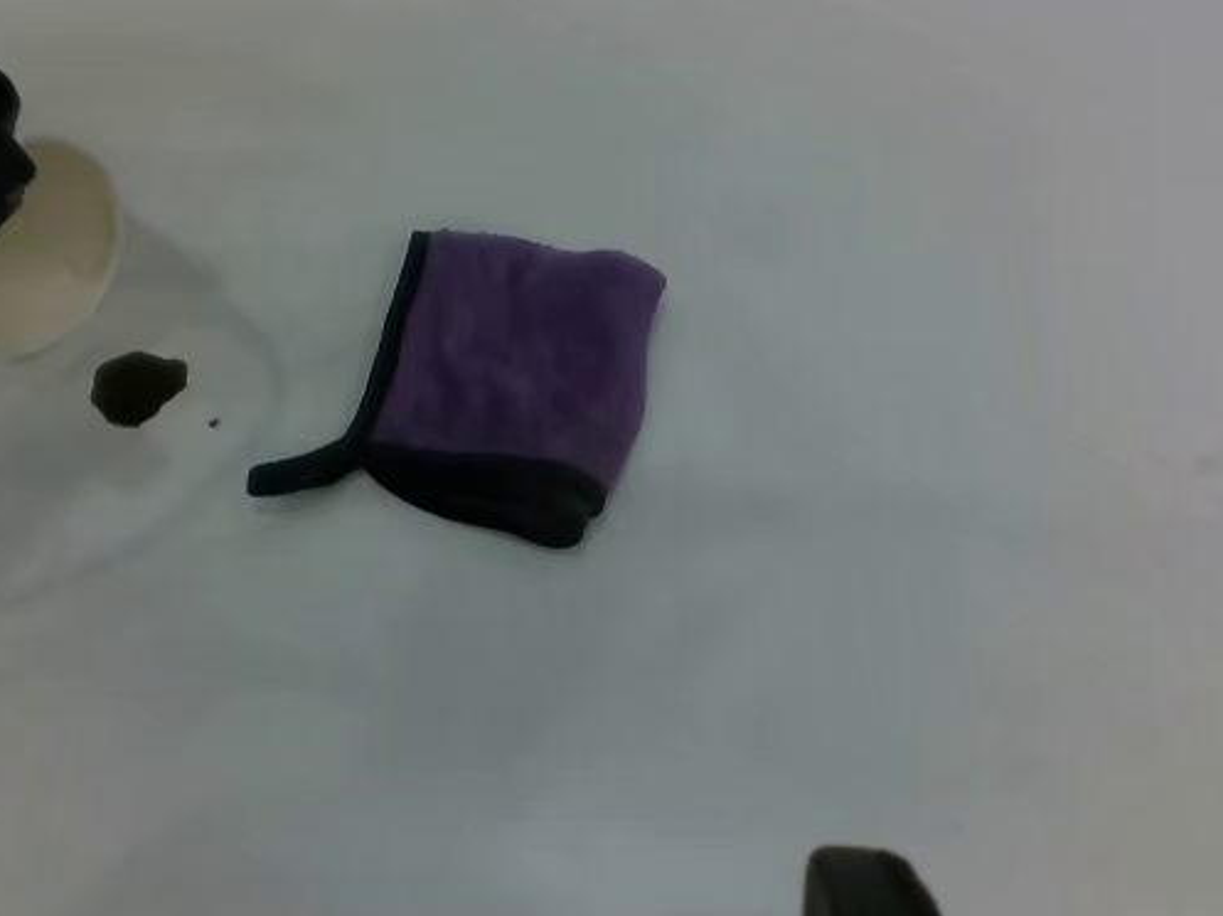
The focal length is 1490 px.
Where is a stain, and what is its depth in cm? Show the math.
Position in the image: (139, 387)
Endpoints: (92, 390), (180, 390)
Size in the image = 180 - 92 = 88 px
True size ~ 3.6 cm
Distance from the camera = focal length * true size / size in the image = 1490 * 3.6 / 88 = 61.0 cm
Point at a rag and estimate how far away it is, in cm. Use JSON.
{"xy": [522, 382], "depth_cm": 57.8}
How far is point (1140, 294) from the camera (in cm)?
60.0
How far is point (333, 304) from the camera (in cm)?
62.8
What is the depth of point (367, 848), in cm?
50.5
